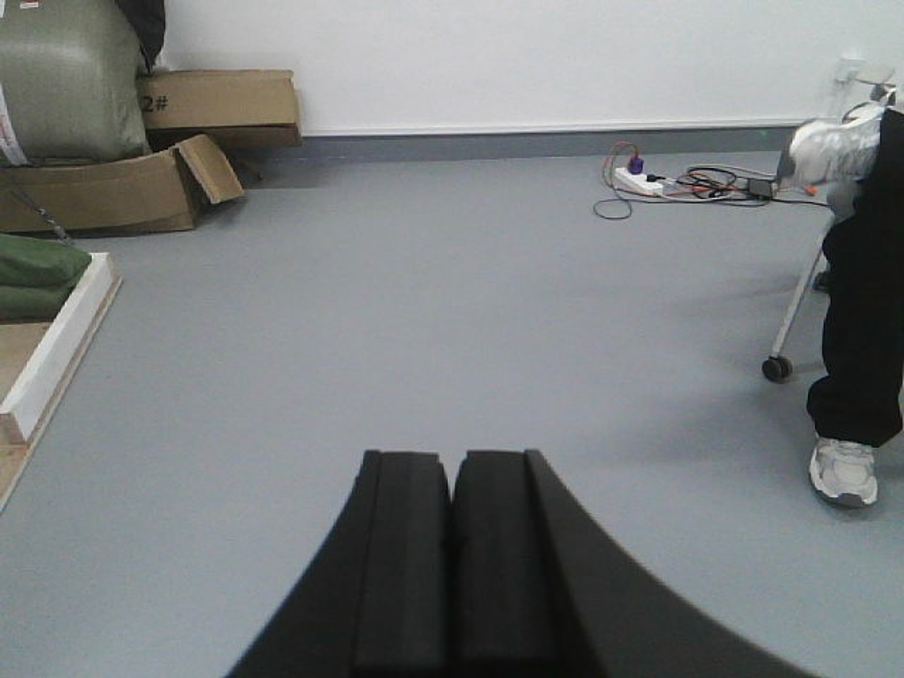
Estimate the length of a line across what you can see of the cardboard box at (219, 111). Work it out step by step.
True size: about 24.8 cm
Edge pixels: (219, 71), (219, 144)
Size in pixels = 144 - 71 = 73 px
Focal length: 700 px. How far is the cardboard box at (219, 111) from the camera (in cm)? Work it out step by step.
Depth = focal length * true size / size in pixels = 700 * 24.8 / 73 = 237.8 cm
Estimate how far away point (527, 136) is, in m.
2.77
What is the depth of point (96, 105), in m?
1.99
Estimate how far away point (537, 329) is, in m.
1.80
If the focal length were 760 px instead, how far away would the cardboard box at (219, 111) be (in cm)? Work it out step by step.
Depth = focal length * true size / size in pixels = 760 * 24.8 / 73 = 258.2 cm
